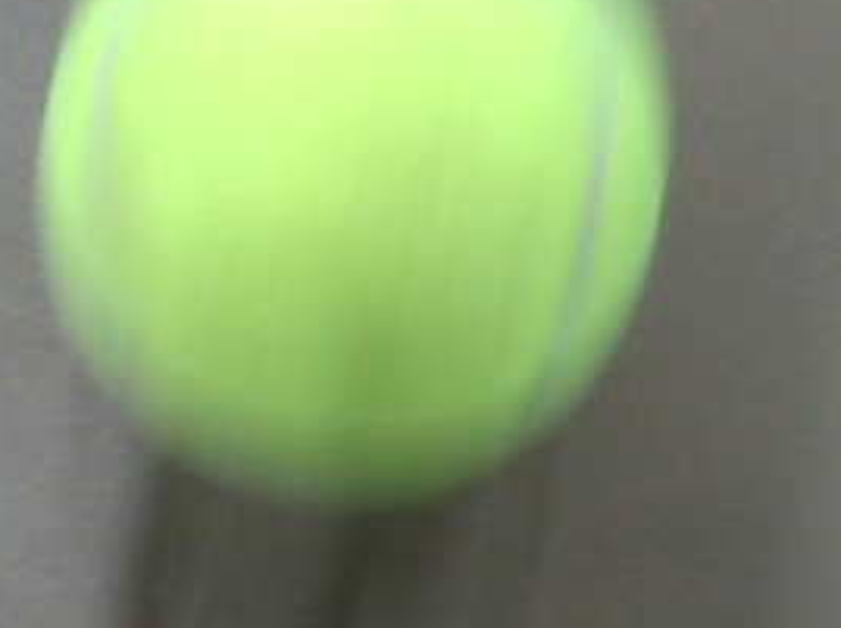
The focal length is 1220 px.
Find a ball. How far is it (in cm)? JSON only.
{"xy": [348, 151], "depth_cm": 14.1}
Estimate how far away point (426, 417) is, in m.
0.143
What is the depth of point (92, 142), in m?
0.142
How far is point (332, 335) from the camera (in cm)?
14.1
